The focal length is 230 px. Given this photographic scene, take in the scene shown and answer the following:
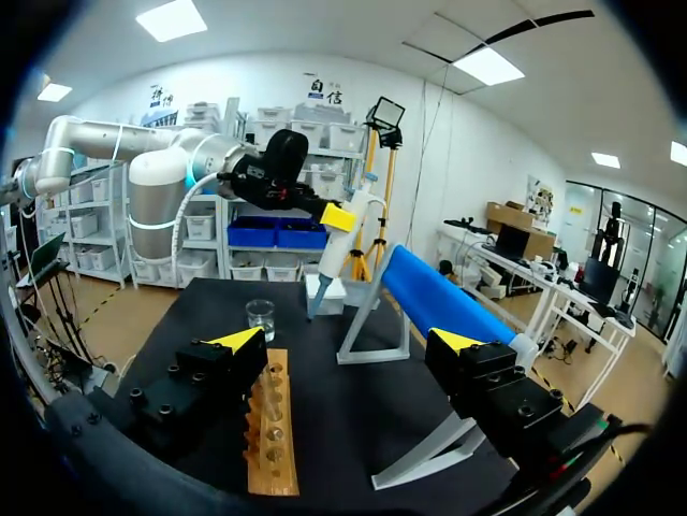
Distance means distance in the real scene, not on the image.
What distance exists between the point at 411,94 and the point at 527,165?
258.8 centimetres

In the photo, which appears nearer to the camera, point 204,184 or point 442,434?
point 442,434

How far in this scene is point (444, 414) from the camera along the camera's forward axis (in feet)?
1.017

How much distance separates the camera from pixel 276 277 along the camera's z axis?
2012 millimetres

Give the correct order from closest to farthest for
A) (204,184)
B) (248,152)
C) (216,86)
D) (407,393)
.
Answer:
(204,184) < (248,152) < (407,393) < (216,86)

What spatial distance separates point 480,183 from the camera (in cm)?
275.0

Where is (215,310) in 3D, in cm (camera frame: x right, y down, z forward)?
(-37.7, 16.6, 54.8)

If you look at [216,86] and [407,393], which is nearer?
[407,393]

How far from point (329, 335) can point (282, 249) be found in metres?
1.420

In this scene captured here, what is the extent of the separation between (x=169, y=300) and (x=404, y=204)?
2.727 meters

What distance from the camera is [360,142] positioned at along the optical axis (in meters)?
1.773

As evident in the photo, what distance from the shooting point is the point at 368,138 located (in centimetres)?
175.5

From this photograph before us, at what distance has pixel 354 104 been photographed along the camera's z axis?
2.093 meters

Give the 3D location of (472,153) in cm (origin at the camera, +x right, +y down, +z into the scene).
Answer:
(172.6, -135.9, 258.6)

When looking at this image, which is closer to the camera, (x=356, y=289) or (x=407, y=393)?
(x=407, y=393)

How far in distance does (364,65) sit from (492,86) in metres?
1.557

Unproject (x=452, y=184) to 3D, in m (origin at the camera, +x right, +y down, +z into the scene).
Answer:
(1.361, -0.875, 2.651)

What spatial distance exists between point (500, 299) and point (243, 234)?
3.089 meters

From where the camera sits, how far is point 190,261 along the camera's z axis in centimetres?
176.2

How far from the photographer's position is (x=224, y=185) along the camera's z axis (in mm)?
286

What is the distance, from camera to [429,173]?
2.533 m

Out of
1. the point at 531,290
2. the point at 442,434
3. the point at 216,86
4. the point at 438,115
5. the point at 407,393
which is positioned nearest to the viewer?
the point at 442,434

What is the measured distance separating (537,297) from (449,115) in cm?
294.9
